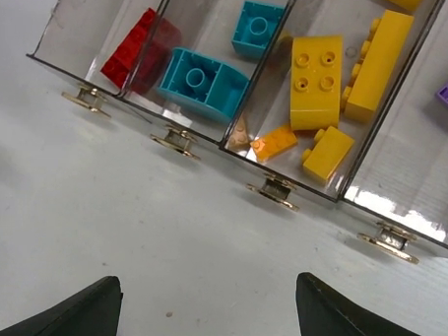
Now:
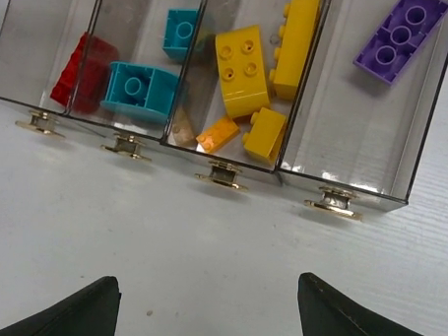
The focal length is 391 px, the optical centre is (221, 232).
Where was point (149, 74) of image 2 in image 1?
[215, 68]
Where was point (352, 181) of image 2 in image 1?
[407, 218]
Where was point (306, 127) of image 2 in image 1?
[368, 152]
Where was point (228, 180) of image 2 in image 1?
[281, 197]
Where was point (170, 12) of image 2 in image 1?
[246, 3]
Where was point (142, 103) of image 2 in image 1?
[202, 98]
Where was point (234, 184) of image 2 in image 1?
[286, 202]
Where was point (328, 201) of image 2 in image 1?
[383, 238]
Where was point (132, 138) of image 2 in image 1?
[185, 133]
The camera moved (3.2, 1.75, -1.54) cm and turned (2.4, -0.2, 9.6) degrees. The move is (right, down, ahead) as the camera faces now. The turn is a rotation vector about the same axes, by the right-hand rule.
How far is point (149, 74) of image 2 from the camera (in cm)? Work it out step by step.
In image 1: (215, 68)
Lens distortion: small
With the camera's turn undone = (215, 68) rotated by (-2.4, 0.2, -9.6) degrees = (191, 90)
Shift in x = 191 − 149 = 42 px
Pixels from centre = 191 − 221 = -30 px
Depth = (focal length × move right − pixels from centre × move ahead) ÷ shift = (391 × 3.2 − (-30) × (-1.54)) ÷ 42 = (1251.2 − 46.2) ÷ 42 = 1205 ÷ 42 = 28.7 cm
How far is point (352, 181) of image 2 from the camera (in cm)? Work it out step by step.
In image 1: (407, 218)
Lens distortion: small
With the camera's turn undone = (407, 218) rotated by (-2.4, 0.2, -9.6) degrees = (405, 203)
Shift in x = 405 − 352 = 53 px
Pixels from centre = 405 − 221 = 184 px
Depth = (focal length × move right − pixels from centre × move ahead) ÷ shift = (391 × 3.2 − 184 × (-1.54)) ÷ 53 = (1251.2 − (-283.36)) ÷ 53 = 1534.56 ÷ 53 = 29.0 cm
